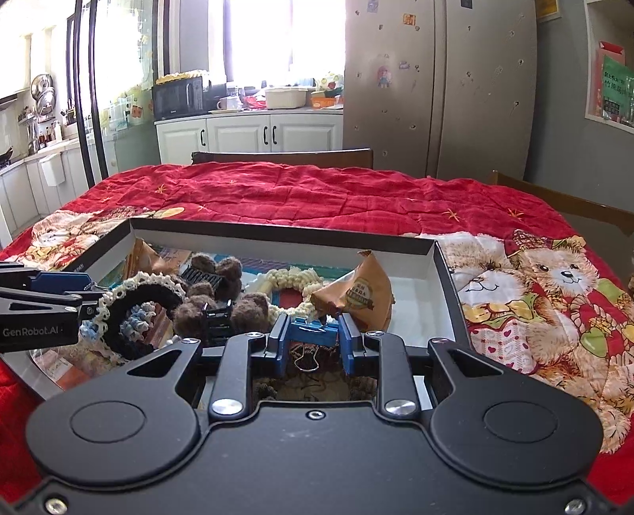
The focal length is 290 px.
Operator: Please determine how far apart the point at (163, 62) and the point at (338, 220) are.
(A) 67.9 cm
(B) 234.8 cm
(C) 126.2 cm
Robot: (B) 234.8 cm
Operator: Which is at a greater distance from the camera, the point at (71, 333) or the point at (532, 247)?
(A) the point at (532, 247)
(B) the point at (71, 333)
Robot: (A) the point at (532, 247)
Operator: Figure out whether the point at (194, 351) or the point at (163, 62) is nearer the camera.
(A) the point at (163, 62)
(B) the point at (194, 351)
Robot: (B) the point at (194, 351)
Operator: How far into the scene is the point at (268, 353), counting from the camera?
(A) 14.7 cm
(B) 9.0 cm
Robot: (B) 9.0 cm
